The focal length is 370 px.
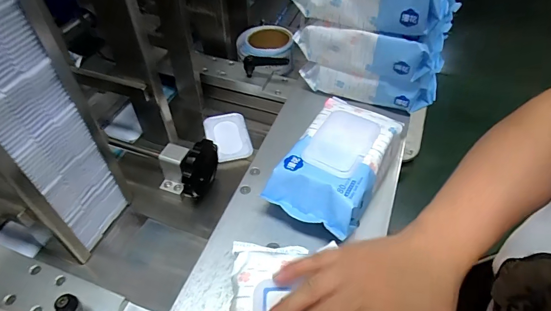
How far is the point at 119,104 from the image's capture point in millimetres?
591

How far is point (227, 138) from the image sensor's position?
0.555 meters

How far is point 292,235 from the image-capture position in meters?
0.402

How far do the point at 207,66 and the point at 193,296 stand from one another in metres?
0.373

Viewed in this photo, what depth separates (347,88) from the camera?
525 millimetres

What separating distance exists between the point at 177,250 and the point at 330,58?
317 mm

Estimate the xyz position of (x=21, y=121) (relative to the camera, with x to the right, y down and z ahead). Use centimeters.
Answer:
(-21.5, -2.9, 31.1)

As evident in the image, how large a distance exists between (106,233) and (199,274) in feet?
0.540

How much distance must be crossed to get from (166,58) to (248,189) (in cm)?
27.9

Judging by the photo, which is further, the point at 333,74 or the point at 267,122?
the point at 267,122

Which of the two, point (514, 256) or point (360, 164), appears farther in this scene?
point (360, 164)

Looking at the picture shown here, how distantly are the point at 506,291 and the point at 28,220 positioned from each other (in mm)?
397

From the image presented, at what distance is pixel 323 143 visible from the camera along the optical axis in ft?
1.294

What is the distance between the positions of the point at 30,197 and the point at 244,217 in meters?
0.210

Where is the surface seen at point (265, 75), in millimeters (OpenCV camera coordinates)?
(-16, -129, 593)

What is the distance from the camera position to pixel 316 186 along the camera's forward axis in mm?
373

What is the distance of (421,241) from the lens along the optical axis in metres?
0.296

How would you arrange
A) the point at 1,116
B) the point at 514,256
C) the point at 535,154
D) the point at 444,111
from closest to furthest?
the point at 514,256 → the point at 1,116 → the point at 535,154 → the point at 444,111

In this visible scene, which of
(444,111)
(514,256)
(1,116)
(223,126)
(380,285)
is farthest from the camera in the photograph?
(444,111)

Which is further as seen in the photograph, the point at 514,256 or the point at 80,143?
the point at 80,143

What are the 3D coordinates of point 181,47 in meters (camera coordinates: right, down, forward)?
(-0.140, -0.160, 0.544)

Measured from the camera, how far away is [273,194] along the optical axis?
38.9cm

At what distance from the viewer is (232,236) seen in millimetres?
402
